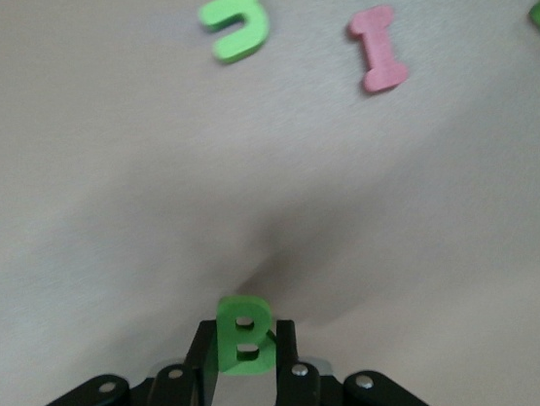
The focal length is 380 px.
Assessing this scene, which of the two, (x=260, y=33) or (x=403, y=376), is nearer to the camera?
(x=260, y=33)

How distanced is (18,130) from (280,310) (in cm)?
14.3

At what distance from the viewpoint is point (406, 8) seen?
0.156 meters

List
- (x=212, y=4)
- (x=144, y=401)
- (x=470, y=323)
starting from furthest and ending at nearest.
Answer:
(x=470, y=323)
(x=212, y=4)
(x=144, y=401)

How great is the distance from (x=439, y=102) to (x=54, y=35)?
0.168 meters

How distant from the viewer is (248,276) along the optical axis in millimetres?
173

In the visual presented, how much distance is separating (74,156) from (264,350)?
119 millimetres

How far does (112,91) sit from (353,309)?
14.6 centimetres

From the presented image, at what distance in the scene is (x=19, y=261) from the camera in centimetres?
17.4

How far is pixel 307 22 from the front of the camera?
158mm

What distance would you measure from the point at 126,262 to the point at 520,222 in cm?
18.0

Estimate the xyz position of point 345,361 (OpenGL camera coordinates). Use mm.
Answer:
(36, -75, -177)

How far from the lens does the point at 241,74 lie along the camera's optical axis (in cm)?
16.1

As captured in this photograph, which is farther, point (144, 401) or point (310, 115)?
point (310, 115)

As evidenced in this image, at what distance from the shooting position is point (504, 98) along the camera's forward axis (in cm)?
16.0

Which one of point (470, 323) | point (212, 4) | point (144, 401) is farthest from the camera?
point (470, 323)

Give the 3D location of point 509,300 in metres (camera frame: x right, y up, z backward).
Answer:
(0.110, -0.045, -0.172)

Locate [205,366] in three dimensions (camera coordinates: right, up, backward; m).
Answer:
(-0.022, -0.056, -0.128)

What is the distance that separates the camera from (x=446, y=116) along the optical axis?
162mm

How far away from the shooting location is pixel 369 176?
16.6 cm

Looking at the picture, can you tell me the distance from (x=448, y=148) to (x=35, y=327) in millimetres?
208

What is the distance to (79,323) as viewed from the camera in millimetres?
178
